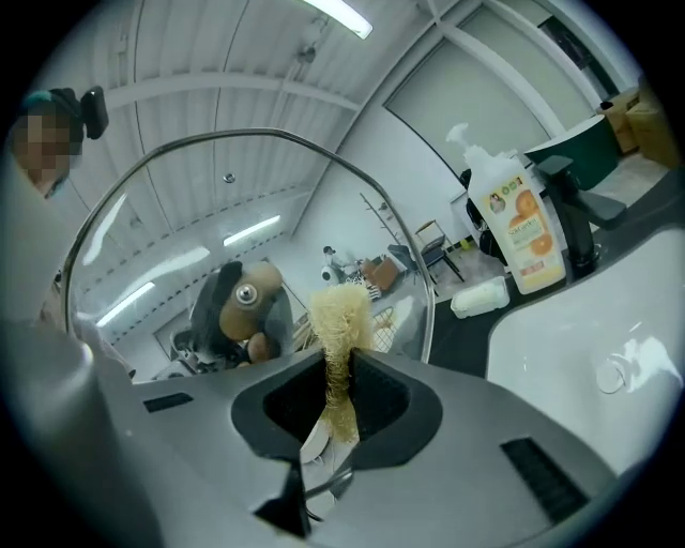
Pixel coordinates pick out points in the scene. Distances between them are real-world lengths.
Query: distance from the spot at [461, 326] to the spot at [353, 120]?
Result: 3.22 metres
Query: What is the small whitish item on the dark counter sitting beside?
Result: It is sitting next to the pump bottle with oranges on its label.
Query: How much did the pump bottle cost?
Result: The photo doesn't show a price for the bottle, so I can't tell.
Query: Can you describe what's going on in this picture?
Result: A gripper is holding a pale, bristly scrubber in front of a mirror with a metal rim, under a white ceiling with bright strip lights. To the right are a white basin and a pump bottle with oranges on its label, with chairs and boxes further back. A person with a blurred face is at the left edge.
